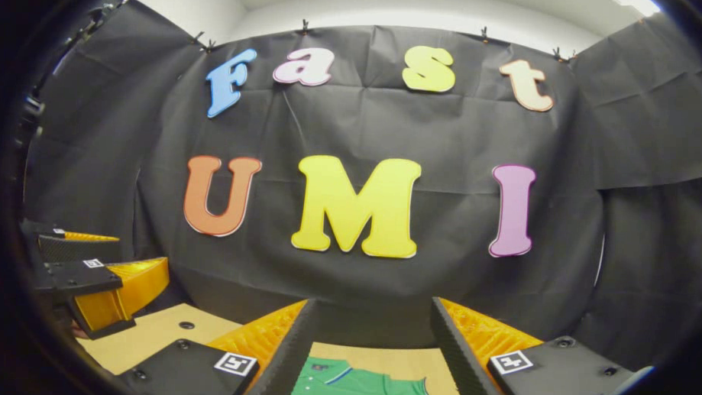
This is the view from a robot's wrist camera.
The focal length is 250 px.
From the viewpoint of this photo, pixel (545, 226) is 22.9 inches away.
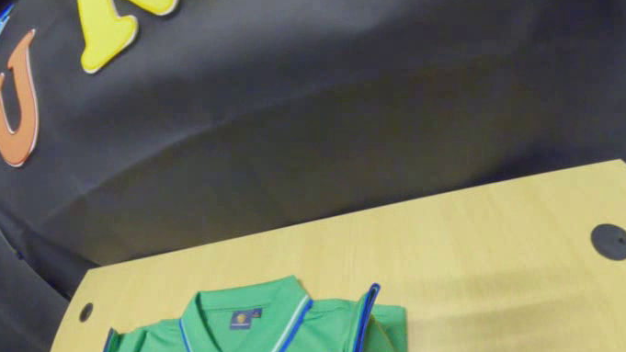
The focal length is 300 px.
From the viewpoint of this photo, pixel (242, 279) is 13.6 inches away.
